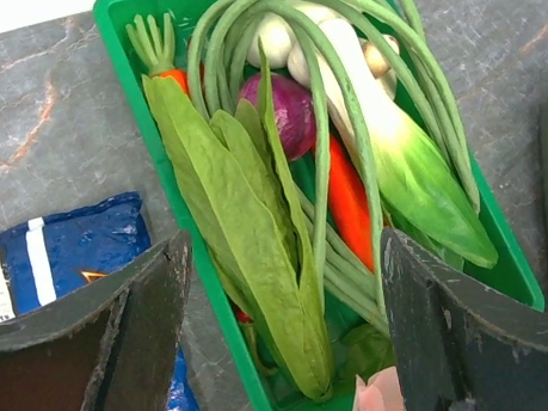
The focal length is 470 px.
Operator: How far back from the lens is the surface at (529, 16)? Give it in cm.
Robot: Depth: 51.1 cm.
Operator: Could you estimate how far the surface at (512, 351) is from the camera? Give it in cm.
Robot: It's about 6.1 cm away.
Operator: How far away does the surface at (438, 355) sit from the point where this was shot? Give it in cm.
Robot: About 9.1 cm from the camera.
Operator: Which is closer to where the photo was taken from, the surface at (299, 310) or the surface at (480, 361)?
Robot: The surface at (480, 361), I think.
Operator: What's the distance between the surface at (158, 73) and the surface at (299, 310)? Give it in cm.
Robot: About 21.7 cm.
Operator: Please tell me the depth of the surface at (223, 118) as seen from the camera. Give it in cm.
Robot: The depth is 29.7 cm.
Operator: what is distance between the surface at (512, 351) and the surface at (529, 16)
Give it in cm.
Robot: About 57.1 cm.
